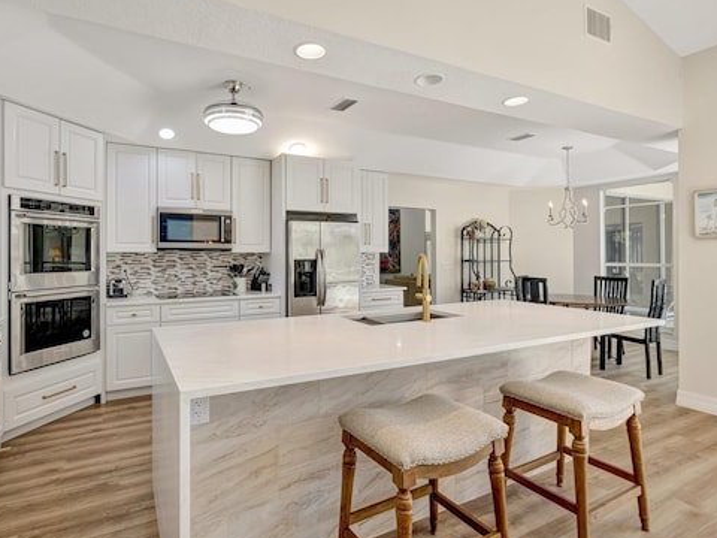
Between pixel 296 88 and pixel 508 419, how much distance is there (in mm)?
2794

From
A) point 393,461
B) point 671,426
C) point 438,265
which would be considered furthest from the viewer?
point 438,265

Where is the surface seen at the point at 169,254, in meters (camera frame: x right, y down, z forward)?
(-2.03, -0.15, 4.33)

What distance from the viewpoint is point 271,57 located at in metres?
2.08

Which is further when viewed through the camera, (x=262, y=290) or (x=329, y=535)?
(x=262, y=290)

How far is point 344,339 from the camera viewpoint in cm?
195

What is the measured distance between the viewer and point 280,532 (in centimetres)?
178

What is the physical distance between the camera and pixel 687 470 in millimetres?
2826

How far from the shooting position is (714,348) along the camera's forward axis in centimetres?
380

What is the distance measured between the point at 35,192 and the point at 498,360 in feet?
10.8

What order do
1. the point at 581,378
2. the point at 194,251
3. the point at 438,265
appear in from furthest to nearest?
1. the point at 438,265
2. the point at 194,251
3. the point at 581,378

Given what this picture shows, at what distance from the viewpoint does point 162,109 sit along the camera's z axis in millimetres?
3528

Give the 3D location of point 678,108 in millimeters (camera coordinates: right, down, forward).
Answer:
(2660, -1354, 3791)

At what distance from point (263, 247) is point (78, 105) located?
7.09 feet

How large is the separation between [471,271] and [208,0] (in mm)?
5707

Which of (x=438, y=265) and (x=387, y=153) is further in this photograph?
(x=438, y=265)

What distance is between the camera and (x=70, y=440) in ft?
9.29

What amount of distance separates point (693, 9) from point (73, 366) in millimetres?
5457

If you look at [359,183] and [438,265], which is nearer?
[359,183]

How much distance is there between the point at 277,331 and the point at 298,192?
2565 mm

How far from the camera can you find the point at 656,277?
6.34 m

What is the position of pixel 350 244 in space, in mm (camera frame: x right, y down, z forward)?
(-110, -281, 4734)

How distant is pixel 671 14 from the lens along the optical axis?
333 cm
